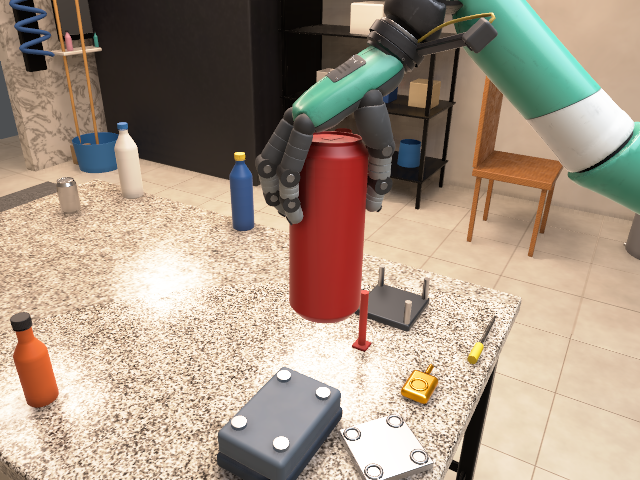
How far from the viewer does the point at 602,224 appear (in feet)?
12.863

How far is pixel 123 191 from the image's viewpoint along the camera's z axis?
79.53 inches

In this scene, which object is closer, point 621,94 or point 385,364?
point 385,364

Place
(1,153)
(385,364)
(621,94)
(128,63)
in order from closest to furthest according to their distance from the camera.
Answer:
(385,364) < (621,94) < (128,63) < (1,153)

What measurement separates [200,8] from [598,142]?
406.3 cm

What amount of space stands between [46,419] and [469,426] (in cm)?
117.3

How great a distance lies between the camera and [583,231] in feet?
12.501

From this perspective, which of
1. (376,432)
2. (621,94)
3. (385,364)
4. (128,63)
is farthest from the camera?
(128,63)

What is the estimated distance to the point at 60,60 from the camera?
4.693m

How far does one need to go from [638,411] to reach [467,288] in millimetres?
1331

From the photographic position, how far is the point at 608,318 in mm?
2857

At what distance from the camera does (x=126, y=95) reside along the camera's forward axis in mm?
4835

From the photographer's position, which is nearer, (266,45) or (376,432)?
(376,432)

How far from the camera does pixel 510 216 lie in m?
4.024

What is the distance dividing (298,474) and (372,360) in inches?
13.96

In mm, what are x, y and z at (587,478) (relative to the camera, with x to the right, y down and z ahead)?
(972, 866, 1953)

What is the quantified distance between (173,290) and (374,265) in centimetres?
58.3

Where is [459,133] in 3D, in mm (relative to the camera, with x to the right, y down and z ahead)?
(1138, -869, 4386)

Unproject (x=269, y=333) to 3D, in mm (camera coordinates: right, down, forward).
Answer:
(-122, 226, 1300)

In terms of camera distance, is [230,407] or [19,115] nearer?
[230,407]

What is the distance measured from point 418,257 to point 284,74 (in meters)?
1.865

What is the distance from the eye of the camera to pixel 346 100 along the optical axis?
54.2 centimetres

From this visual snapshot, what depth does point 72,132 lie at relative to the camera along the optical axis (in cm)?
496.4
